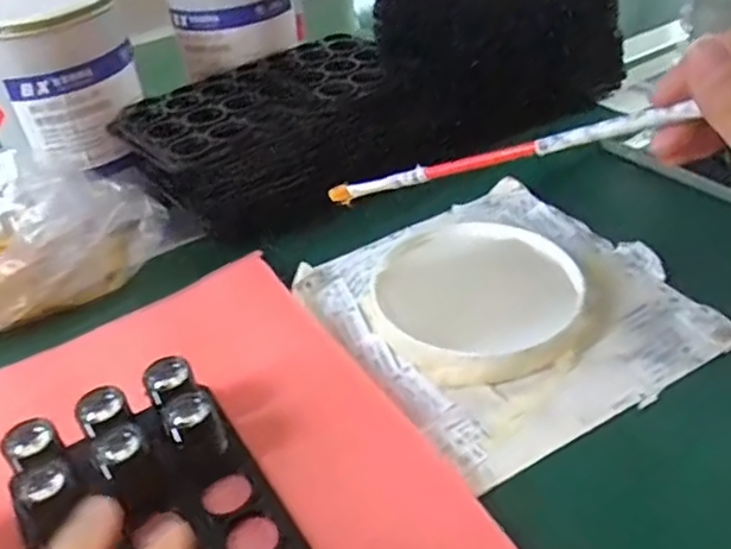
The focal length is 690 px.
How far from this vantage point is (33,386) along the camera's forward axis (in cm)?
37.8

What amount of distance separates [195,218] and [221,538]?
26.0cm

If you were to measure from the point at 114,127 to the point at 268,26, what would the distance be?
0.153 m

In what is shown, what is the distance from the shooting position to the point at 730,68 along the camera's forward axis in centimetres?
22.5

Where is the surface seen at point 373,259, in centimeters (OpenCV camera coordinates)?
(0.5, -1.0, 44.5)

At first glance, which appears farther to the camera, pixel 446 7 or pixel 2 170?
pixel 446 7

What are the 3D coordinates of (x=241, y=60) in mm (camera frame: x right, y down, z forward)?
(-99, -171, 546)

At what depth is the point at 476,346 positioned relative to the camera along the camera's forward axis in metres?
0.378

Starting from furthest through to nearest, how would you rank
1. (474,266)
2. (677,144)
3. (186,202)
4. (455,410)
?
1. (186,202)
2. (474,266)
3. (455,410)
4. (677,144)

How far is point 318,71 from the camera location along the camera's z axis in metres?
0.520

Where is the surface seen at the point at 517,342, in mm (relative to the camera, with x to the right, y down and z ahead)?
(83, 37, 371)

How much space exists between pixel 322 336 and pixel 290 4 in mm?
292

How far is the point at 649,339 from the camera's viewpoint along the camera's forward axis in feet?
1.224

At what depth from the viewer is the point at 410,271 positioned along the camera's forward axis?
41.7 centimetres

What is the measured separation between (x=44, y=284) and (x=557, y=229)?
324 mm

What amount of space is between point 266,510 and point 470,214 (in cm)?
26.5

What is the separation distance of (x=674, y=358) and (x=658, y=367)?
14 millimetres

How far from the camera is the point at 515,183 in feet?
1.602

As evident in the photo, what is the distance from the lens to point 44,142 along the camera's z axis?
456mm

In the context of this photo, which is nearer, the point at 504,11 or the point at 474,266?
the point at 474,266

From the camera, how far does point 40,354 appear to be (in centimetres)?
40.4

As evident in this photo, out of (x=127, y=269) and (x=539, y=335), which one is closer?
(x=539, y=335)

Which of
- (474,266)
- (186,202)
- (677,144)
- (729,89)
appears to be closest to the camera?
(729,89)
